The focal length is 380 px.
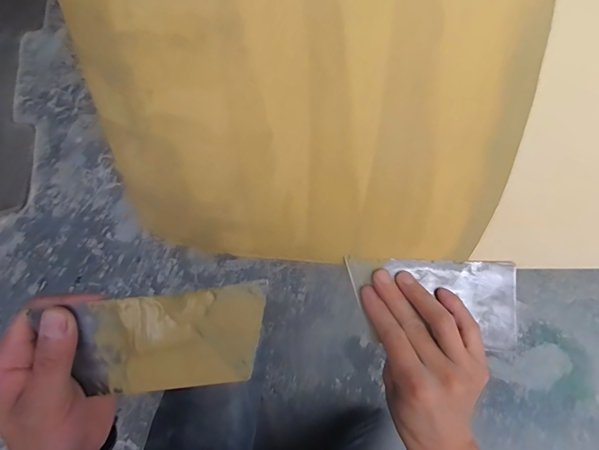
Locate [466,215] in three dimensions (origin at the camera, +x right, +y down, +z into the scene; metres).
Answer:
(0.127, -0.008, 0.289)

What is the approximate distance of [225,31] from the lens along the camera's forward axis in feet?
0.71

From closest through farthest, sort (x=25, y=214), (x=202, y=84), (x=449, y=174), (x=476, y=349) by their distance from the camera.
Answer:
(x=202, y=84), (x=449, y=174), (x=476, y=349), (x=25, y=214)

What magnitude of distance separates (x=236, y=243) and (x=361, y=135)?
0.15 m

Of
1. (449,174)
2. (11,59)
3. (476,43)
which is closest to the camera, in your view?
(476,43)

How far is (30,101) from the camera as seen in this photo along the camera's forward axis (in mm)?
1383

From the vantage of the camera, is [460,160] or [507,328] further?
[507,328]

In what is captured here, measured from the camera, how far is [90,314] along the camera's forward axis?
8.91 inches

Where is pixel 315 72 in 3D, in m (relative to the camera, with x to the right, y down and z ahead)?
(0.010, -0.092, 0.229)

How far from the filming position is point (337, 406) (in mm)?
900

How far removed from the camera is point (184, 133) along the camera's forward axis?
0.26 metres

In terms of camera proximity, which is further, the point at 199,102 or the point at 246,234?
the point at 246,234

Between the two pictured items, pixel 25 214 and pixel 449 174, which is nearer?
pixel 449 174

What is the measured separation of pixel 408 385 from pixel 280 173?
18.6 centimetres

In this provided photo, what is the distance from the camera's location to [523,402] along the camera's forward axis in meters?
0.90

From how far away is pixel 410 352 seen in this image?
29.9 cm

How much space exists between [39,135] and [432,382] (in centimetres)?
145.6

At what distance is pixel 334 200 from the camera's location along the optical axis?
0.939ft

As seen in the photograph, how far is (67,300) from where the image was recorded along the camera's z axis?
227 millimetres

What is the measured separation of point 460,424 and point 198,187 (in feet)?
0.93

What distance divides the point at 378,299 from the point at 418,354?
52 millimetres

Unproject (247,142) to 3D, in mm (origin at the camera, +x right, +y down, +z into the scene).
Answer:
(-34, -55, 254)

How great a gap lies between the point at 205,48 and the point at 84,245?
1045 mm
